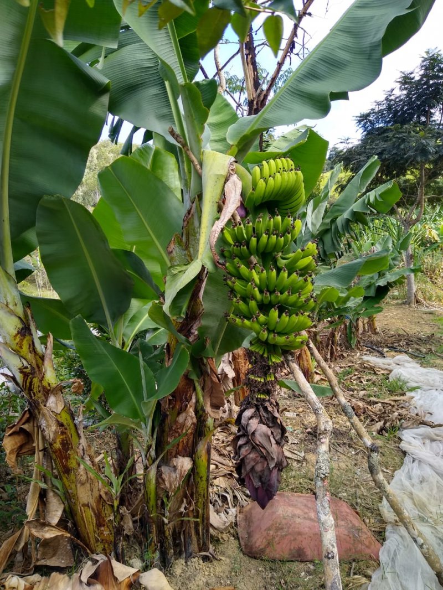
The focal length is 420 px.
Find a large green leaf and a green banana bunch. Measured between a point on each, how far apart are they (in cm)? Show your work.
Large green leaf: pixel (81, 261), depth ≈ 232.0 cm
Green banana bunch: pixel (269, 283), depth ≈ 189.6 cm
Difference in the image plane ≈ 100.0 cm
Depth difference = 232.0 - 189.6 = 42.4 cm
Distance = √(difference in the image plane² + depth difference²) = √(100.0² + 42.4²) = 108.6 cm
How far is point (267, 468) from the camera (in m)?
2.058
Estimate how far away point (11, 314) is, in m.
2.091
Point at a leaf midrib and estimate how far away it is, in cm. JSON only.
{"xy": [91, 270], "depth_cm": 234.1}
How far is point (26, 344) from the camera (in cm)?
209.7
